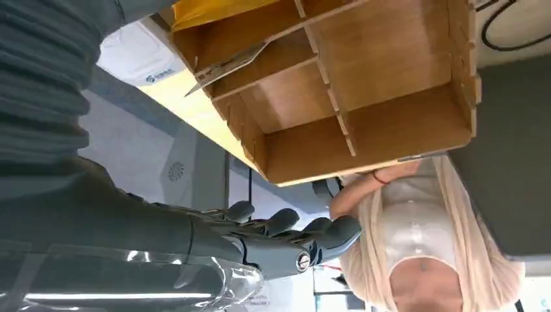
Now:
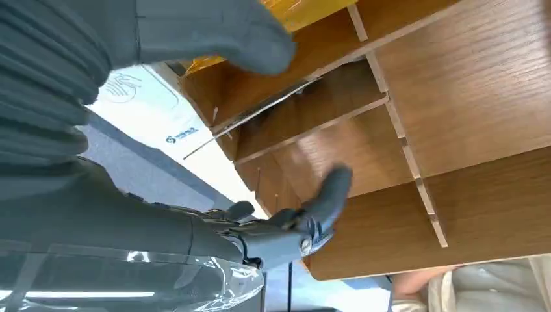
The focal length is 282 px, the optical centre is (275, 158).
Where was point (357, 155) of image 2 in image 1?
[302, 93]
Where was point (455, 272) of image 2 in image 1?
[384, 190]
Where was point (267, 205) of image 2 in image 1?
[236, 131]
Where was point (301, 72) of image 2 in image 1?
[261, 35]
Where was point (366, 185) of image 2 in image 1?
[308, 116]
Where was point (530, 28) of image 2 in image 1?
[413, 9]
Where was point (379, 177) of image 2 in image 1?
[317, 110]
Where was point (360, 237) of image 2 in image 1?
[303, 153]
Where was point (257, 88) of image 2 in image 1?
[228, 44]
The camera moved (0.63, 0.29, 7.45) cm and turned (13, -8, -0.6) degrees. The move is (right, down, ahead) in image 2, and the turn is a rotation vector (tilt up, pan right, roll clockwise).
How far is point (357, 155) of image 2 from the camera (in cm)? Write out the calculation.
Match in image 1: (302, 93)
Lens distortion: small
Without the rotation = (302, 93) rotated by (-13, 8, 0.6) degrees = (342, 158)
Parallax in x = 342 - 357 = -15 px
Pixels from centre = 342 - 275 = 67 px
Depth = (focal length * move right - pixels from centre * move ahead) / parallax = (282 * 0.63 - 67 * 7.45) / (-15) = (177.66 - 499.15) / (-15) = -321.49 / (-15) = 21.4 cm
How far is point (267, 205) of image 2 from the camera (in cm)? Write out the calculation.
Match in image 1: (236, 131)
Lens distortion: small
Without the rotation = (236, 131) rotated by (-13, 8, 0.6) degrees = (276, 195)
Parallax in y = 195 - 205 = -10 px
Pixels from centre = 195 - 158 = 37 px
Depth = (focal length * move down - pixels from centre * move ahead) / parallax = (282 * 0.29 - 37 * 7.45) / (-10) = (81.78 - 275.65) / (-10) = -193.87 / (-10) = 19.4 cm
